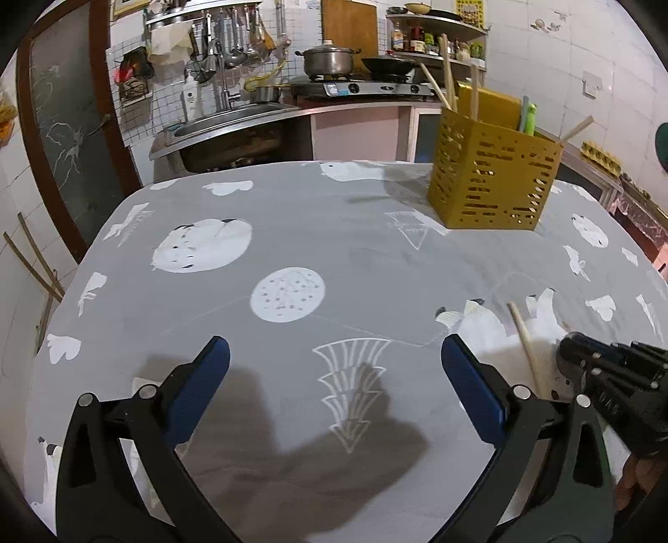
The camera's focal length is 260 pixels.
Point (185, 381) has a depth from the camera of 7 cm.
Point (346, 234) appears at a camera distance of 26 cm.
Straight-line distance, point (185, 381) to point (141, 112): 147 cm.
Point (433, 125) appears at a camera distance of 127 cm.
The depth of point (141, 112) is 86 cm.
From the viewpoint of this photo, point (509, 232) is 27 cm away.
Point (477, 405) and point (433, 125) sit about 157 cm from each other.
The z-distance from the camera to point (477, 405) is 7 cm.
